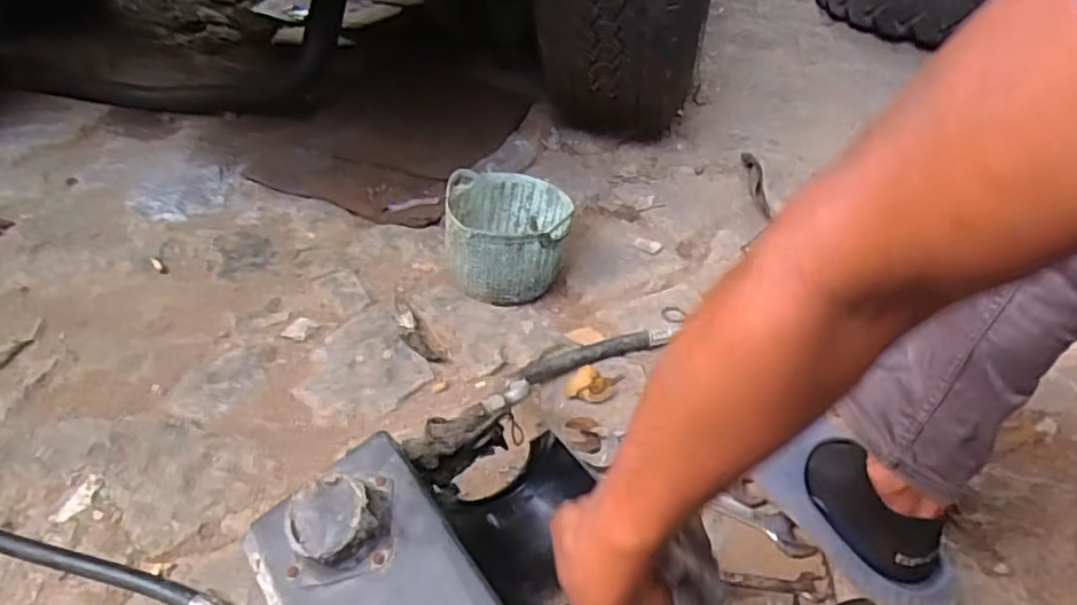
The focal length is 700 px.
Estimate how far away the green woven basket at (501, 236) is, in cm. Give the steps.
Edges: (507, 172), (507, 306)
Physical size: about 19.1 cm
Size in the image = 306 - 172 = 134 px
Depth = focal length * physical size / size in the image = 700 * 19.1 / 134 = 99.8 cm
